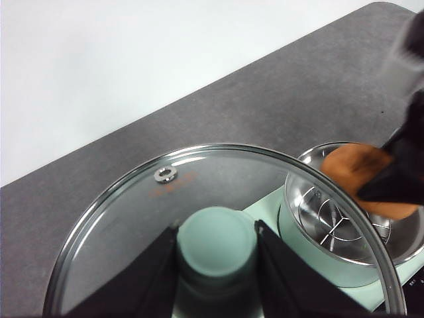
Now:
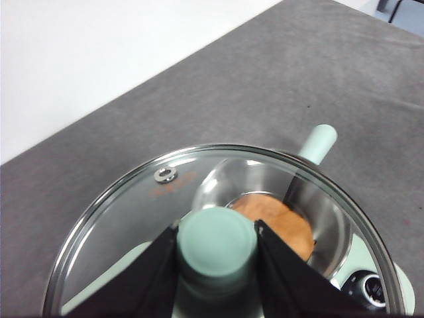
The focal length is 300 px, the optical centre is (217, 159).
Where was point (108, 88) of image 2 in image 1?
[194, 80]
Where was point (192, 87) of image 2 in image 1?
[268, 84]
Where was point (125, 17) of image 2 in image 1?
[220, 17]
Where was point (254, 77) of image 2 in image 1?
[329, 80]
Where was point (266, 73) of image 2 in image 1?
[341, 77]
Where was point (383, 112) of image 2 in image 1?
out of view
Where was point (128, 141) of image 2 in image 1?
[209, 128]
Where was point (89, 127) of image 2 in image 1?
[175, 113]
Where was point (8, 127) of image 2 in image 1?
[113, 105]
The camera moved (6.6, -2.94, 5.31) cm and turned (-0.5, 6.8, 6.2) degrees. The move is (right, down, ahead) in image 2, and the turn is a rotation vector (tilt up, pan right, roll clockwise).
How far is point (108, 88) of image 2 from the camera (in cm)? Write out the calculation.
Same point in image 1: (194, 80)
Lens distortion: small
Without the rotation = (194, 80) rotated by (0.5, -6.8, -6.2) degrees = (149, 81)
Shift in x = 149 - 108 = 41 px
Pixels from centre = 149 - 217 = -68 px
Depth = (focal length * move right - pixels from centre * move ahead) / shift = (300 * 6.6 - (-68) * 5.31) / 41 = (1980 - (-361.08)) / 41 = 2341.08 / 41 = 57.1 cm
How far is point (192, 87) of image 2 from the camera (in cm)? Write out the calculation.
Same point in image 1: (268, 84)
Lens distortion: small
Without the rotation = (268, 84) rotated by (0.5, -6.8, -6.2) degrees = (224, 79)
Shift in x = 224 - 192 = 32 px
Pixels from centre = 224 - 217 = 7 px
Depth = (focal length * move right - pixels from centre * move ahead) / shift = (300 * 6.6 - 7 * 5.31) / 32 = (1980 - 37.17) / 32 = 1942.83 / 32 = 60.7 cm
